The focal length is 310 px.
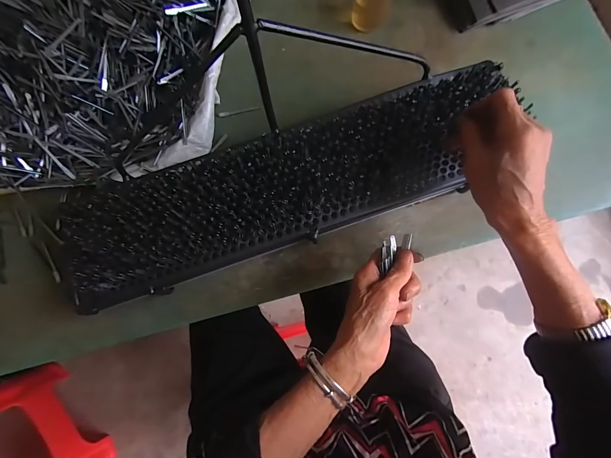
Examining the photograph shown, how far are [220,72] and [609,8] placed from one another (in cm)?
150.8

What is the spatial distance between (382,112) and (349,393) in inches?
12.50

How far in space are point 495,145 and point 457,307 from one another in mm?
852

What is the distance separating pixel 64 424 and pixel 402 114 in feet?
3.927

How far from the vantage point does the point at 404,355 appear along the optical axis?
439mm

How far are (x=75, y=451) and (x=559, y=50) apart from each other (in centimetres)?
142.3

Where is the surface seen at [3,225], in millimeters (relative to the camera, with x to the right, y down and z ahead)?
(-467, -6, 474)

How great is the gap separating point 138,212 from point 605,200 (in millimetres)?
637

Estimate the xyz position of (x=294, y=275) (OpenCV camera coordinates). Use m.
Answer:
(-0.016, 0.065, 0.428)

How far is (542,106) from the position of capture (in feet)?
1.562

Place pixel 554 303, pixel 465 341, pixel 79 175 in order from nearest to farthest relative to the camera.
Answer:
pixel 554 303, pixel 79 175, pixel 465 341

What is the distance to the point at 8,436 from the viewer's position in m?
0.888

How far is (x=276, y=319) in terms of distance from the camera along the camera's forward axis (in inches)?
39.47

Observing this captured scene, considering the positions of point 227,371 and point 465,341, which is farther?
point 465,341

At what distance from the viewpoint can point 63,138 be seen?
1.438 feet

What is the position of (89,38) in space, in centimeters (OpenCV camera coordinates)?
(-30.7, -27.1, 43.6)

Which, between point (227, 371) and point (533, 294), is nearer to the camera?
point (533, 294)

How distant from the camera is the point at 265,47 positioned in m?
0.504

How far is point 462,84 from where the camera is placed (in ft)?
1.263

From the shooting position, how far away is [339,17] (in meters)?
0.518

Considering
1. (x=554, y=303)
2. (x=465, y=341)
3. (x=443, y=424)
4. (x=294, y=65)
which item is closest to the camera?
(x=554, y=303)

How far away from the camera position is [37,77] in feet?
1.330

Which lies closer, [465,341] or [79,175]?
[79,175]
